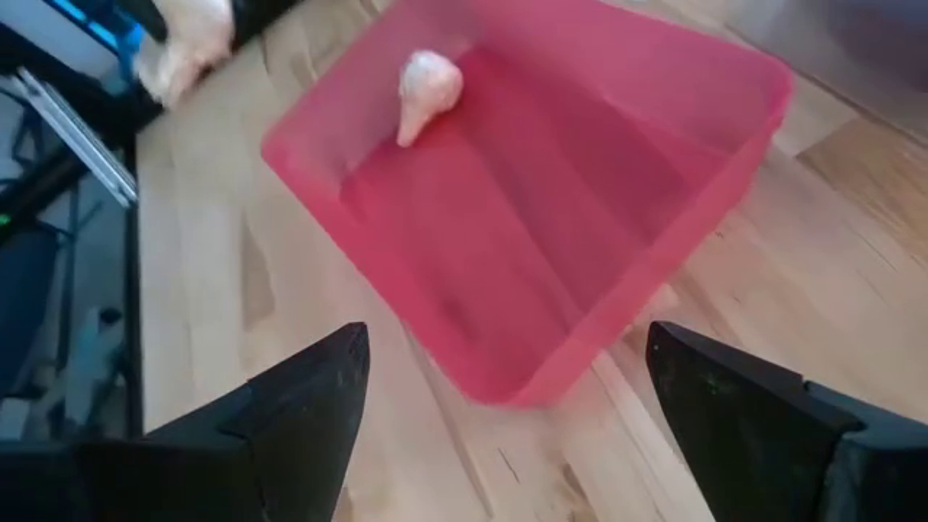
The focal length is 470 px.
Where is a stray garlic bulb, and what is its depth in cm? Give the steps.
Pixel: (429, 79)
Edge pixels: (400, 98), (457, 99)
Apparent size = √((457 − 400)² + (99 − 98)²) = 57 px
Real size ≈ 4.0 cm
Depth = focal length × real size ÷ apparent size = 470 × 4.0 ÷ 57 = 33.0 cm
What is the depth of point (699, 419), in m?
0.086
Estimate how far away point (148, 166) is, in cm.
51.3
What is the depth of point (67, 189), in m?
0.571
